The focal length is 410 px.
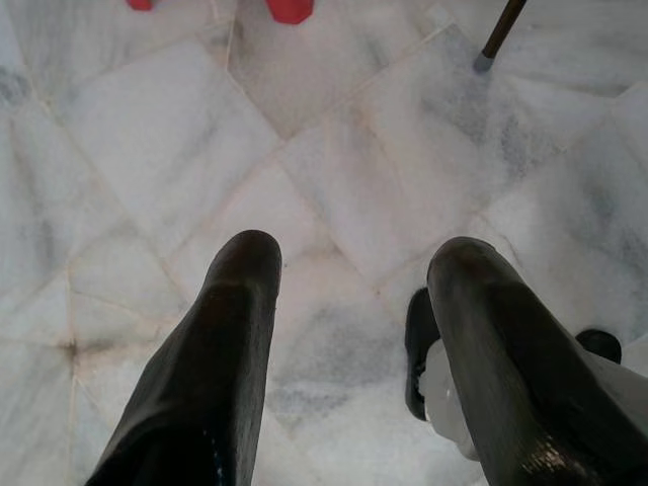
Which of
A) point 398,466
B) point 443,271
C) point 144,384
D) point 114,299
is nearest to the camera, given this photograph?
point 144,384

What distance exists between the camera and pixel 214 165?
2.266 ft

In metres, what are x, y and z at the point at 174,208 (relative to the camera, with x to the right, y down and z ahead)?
(-0.262, -0.061, 0.694)

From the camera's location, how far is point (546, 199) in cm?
63.2

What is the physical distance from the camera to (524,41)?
64.8 cm

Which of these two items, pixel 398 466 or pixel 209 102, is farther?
pixel 209 102

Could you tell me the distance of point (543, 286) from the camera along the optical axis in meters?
0.629

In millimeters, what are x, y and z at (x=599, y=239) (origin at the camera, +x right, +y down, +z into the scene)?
(414, -7, 621)

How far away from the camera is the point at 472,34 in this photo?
65.7cm

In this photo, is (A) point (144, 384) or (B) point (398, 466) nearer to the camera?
(A) point (144, 384)

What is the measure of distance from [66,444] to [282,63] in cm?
75.1

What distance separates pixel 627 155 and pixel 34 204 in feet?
3.274

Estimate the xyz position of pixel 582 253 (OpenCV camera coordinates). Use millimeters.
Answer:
(389, 15, 624)

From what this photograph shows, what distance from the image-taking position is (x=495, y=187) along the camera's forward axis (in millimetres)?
640

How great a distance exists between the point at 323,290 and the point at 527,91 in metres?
0.451

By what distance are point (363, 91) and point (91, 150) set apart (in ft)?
1.609

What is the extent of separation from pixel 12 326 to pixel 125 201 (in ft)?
1.002

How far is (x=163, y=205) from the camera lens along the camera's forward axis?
0.698 meters

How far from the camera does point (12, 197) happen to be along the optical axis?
74.1 cm

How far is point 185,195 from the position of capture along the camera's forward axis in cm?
69.3

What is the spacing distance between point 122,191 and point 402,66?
0.522 m

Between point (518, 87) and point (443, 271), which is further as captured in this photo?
point (518, 87)

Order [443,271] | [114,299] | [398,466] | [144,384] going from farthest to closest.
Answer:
[114,299]
[398,466]
[443,271]
[144,384]
